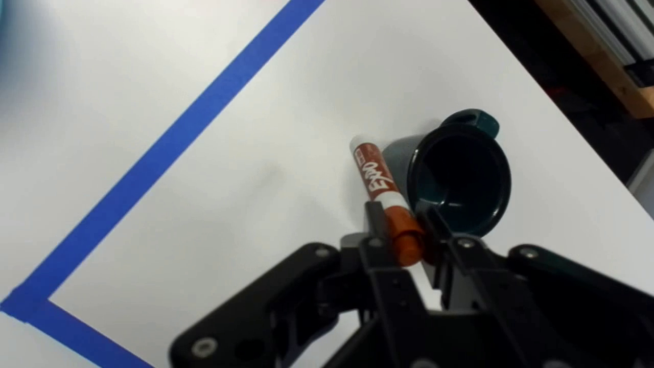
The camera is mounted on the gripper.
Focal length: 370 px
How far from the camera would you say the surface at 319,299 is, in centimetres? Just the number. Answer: 12.0
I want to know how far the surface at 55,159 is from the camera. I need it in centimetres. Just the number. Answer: 32.0
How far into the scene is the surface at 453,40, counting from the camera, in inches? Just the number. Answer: 16.4
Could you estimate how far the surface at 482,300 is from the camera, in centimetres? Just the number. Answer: 9.2
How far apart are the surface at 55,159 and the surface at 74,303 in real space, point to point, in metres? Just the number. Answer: 0.126
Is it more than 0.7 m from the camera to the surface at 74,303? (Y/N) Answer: N
